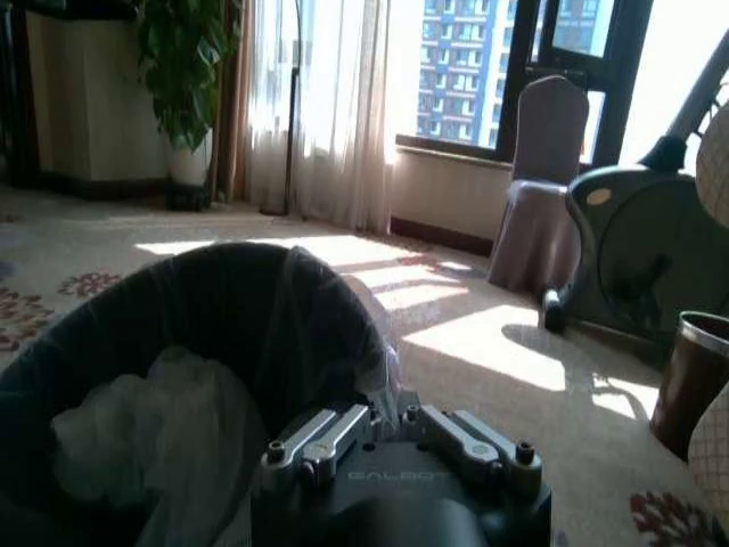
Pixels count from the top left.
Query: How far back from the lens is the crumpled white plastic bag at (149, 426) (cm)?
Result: 20.4
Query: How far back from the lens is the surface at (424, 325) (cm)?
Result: 142.4
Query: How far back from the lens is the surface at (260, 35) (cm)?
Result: 288.8
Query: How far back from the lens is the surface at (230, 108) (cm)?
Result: 284.8
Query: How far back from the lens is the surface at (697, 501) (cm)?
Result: 80.8
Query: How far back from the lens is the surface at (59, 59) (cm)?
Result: 232.7
